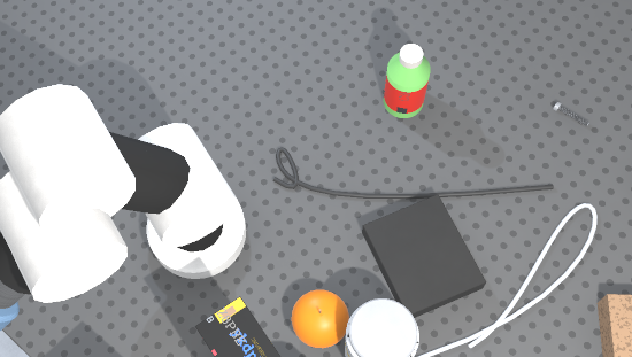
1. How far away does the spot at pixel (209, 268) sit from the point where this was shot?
3.6ft
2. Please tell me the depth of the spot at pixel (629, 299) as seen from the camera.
3.5ft
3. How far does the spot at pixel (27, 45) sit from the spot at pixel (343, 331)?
2.2ft
